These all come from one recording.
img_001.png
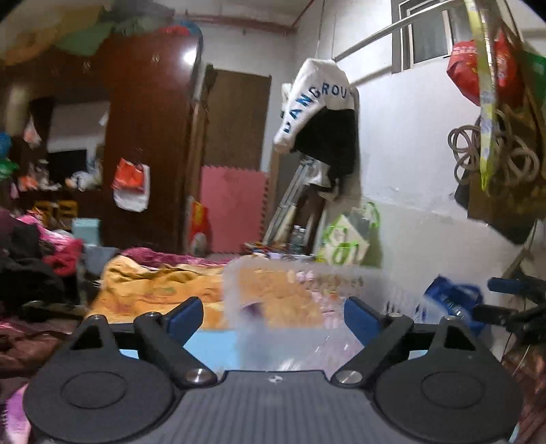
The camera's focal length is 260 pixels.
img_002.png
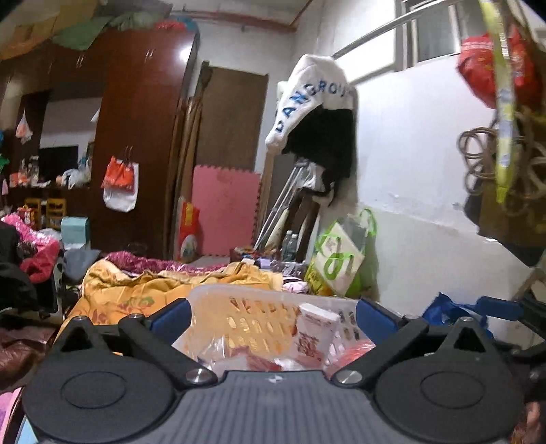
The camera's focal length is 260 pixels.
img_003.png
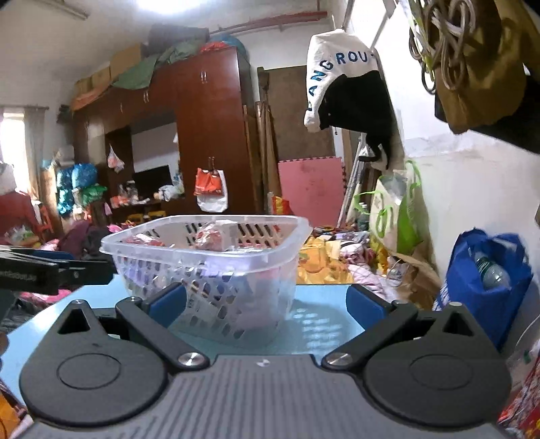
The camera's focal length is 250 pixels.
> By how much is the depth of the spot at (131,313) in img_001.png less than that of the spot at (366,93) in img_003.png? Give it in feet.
1.1 ft.
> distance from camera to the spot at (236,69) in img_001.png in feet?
Roughly 8.0 ft.
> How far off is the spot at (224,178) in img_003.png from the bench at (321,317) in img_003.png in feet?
Roughly 7.5 ft.
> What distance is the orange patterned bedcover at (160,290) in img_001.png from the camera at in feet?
Roughly 3.0 ft.
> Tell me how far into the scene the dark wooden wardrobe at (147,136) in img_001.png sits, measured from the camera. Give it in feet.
Roughly 6.4 ft.
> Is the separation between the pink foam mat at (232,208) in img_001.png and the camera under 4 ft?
Nope.
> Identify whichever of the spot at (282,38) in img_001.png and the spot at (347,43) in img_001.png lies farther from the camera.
The spot at (282,38) in img_001.png.
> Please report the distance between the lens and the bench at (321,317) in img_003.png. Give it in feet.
Roughly 1.1 ft.
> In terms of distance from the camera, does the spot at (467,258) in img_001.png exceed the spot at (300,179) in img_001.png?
Nope.
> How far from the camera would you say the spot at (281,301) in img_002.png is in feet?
Roughly 1.0 ft.
